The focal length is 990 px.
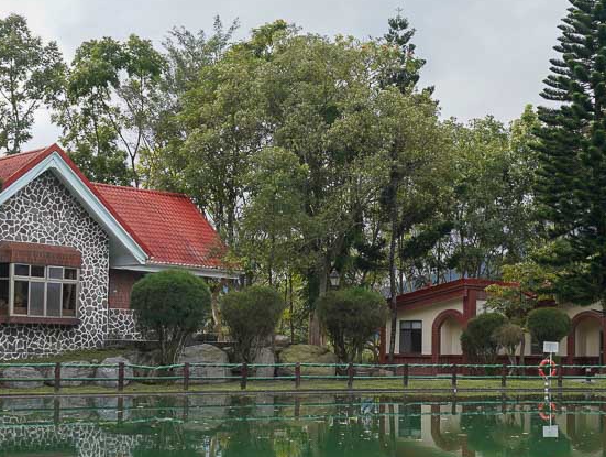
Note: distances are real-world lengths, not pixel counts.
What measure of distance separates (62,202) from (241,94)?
8475 mm

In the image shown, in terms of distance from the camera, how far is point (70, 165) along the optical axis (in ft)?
88.2

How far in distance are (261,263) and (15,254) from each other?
28.3ft

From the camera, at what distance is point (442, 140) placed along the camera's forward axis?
3364 cm

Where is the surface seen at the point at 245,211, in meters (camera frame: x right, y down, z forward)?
(-1.74, -0.48, 30.79)

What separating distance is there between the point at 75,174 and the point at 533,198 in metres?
19.1

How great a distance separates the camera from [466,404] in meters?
22.8

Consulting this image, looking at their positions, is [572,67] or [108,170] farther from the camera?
[108,170]

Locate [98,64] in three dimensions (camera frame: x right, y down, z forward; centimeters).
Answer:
(-787, -628, 3964)

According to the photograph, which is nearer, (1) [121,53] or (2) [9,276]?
(2) [9,276]

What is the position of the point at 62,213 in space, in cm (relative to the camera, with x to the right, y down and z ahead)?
(-639, -38, 2701)

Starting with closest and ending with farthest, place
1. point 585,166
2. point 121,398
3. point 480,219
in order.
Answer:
point 121,398
point 585,166
point 480,219

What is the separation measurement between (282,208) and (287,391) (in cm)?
814

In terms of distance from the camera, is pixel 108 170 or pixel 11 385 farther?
pixel 108 170

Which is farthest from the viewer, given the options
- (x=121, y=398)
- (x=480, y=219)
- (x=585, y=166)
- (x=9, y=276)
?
(x=480, y=219)

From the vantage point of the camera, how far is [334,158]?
32610mm

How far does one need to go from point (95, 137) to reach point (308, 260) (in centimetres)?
1223

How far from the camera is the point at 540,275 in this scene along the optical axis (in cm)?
3279

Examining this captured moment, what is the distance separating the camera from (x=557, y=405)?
22.5 m

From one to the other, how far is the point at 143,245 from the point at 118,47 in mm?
13951

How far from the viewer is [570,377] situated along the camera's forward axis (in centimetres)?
3171

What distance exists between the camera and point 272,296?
1053 inches

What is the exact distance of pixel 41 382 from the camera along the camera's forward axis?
23.2 meters
